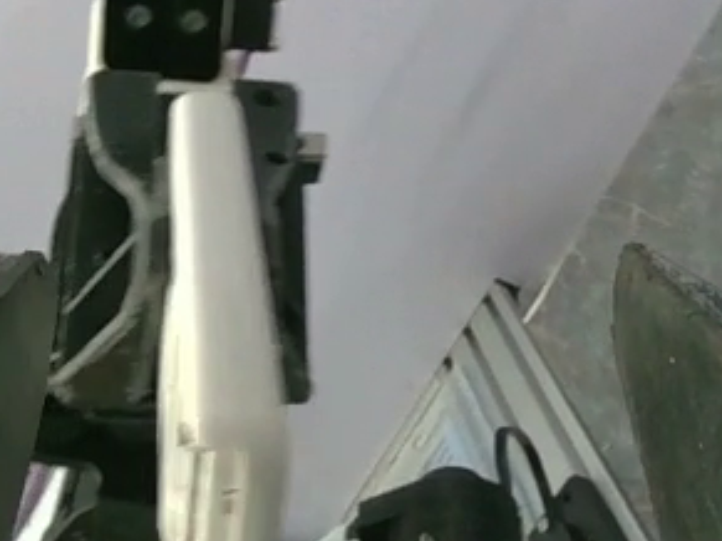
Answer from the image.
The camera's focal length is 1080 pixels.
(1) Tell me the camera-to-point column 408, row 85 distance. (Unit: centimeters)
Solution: 73.7 cm
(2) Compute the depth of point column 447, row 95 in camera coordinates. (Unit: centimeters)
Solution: 74.6 cm
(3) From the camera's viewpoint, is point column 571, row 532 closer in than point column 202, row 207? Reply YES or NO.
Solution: NO
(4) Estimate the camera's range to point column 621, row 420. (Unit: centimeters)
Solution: 62.8 cm
